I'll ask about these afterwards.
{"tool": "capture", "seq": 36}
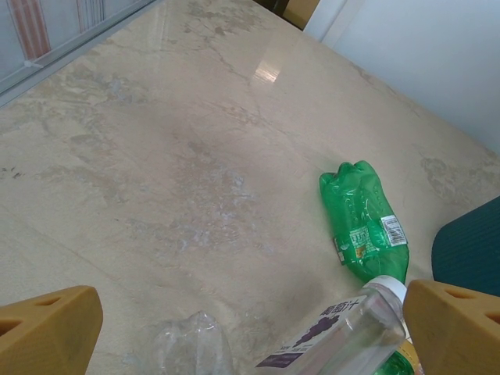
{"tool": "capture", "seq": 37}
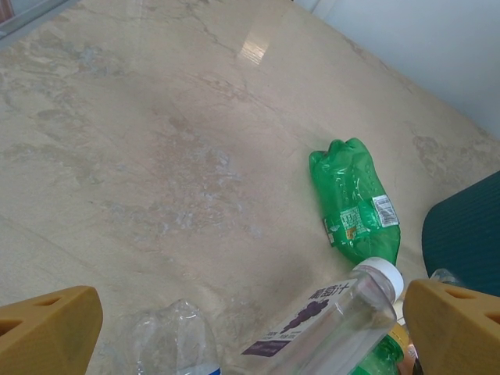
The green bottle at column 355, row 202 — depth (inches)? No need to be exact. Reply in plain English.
Maybe 12 inches.
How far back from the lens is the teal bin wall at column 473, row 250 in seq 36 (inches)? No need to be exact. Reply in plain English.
It's about 13 inches away.
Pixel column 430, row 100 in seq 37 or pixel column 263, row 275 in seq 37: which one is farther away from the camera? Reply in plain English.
Pixel column 430, row 100 in seq 37 is more distant.
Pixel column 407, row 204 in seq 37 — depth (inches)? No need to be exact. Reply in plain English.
Pixel column 407, row 204 in seq 37 sits about 15 inches away.
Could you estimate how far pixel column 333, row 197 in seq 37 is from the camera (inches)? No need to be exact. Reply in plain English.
12 inches, roughly.
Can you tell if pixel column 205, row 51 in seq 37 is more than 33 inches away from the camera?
no
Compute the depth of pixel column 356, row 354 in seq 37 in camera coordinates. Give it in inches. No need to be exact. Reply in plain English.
That's 8 inches.
